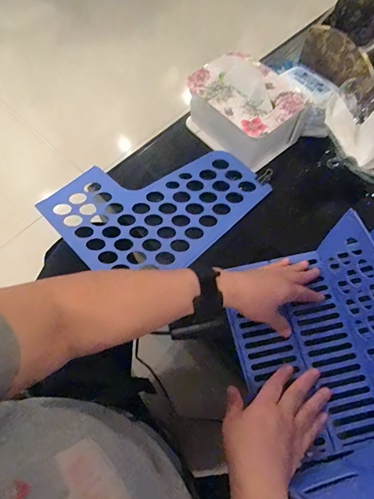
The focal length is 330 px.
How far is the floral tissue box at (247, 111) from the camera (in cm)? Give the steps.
Edge pixels: (195, 71), (289, 147)
Real size: about 20.2 cm
Apparent size = sqrt((289 - 195)^2 + (147 - 71)^2) = 121 px
Depth = focal length * real size / apparent size = 330 * 20.2 / 121 = 55.1 cm
